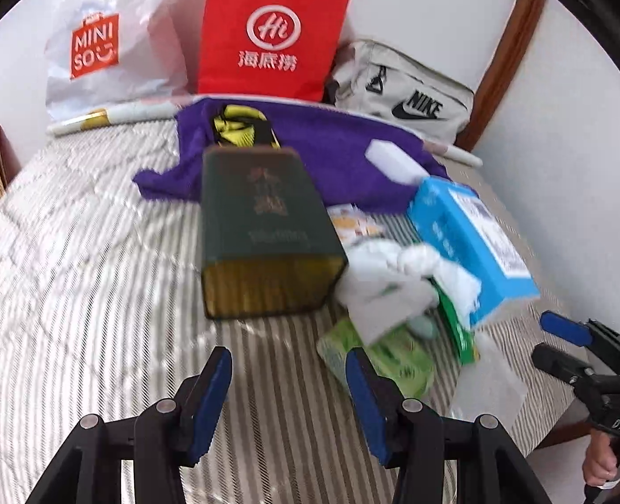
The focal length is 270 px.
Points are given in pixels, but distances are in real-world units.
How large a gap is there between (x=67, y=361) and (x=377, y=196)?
1.008 ft

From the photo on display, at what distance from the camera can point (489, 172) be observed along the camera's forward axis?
64.7 cm

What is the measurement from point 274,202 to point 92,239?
0.543 ft

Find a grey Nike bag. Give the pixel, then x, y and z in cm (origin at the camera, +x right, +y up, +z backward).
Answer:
(408, 96), at (19.6, 30.7, -44.5)

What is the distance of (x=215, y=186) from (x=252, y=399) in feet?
0.431

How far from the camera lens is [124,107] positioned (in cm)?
29.6

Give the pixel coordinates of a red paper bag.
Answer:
[271, 43]

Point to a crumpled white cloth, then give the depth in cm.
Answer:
(395, 273), 18.9 cm

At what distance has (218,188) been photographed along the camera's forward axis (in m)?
0.157

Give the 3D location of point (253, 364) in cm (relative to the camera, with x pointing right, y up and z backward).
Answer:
(-3.4, -6.9, -15.4)

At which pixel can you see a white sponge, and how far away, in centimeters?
[395, 165], 32.7 centimeters

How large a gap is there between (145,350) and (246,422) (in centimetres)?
7.7

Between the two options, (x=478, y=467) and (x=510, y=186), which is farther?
(x=510, y=186)

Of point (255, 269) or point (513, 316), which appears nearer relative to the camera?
point (255, 269)

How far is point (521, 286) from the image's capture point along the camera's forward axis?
0.192 m

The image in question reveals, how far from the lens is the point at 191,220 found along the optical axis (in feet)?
0.715

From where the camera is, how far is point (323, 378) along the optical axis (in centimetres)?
16.0

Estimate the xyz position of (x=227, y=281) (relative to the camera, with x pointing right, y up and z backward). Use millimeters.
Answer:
(-43, -15, -136)

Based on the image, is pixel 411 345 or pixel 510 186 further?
pixel 510 186

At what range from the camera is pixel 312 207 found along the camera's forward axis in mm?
166

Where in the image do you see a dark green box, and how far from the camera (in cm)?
(262, 229), 14.2 cm

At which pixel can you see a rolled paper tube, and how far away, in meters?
[116,114], 0.293 meters

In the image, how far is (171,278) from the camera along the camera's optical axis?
177mm
